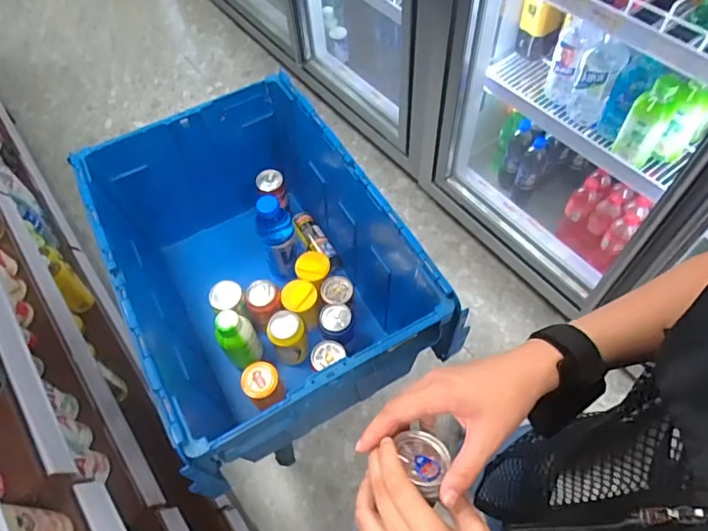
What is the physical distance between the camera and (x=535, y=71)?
1.253 m

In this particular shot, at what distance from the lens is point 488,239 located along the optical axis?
4.856 ft

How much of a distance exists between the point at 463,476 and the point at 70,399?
0.806m

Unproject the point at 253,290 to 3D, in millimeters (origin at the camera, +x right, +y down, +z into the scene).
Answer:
(-180, 46, 912)

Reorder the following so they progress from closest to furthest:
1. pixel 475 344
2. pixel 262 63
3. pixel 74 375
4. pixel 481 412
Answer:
pixel 481 412, pixel 74 375, pixel 475 344, pixel 262 63

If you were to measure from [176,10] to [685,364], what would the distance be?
8.793 feet

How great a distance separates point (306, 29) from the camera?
176.3cm

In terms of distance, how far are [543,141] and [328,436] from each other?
938 mm

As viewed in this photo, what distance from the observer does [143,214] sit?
1.008m

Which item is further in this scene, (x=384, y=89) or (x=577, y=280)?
(x=384, y=89)

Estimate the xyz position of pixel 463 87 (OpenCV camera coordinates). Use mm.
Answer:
(299, -483, 1380)

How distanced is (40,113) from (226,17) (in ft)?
2.827

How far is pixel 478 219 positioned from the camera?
4.864ft

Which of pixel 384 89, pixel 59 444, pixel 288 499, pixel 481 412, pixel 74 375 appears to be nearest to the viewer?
pixel 481 412

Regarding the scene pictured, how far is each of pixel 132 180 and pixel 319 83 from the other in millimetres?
1038

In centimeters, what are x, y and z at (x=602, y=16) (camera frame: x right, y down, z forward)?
(45.1, -45.0, 91.9)

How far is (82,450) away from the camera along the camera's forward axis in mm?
835

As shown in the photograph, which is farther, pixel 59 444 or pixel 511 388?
pixel 59 444

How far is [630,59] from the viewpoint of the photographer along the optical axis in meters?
1.016

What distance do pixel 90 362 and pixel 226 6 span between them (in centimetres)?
167.2

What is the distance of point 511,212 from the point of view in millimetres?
1411

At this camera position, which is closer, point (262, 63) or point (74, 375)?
point (74, 375)

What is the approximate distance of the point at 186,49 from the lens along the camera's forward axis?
2.221 m
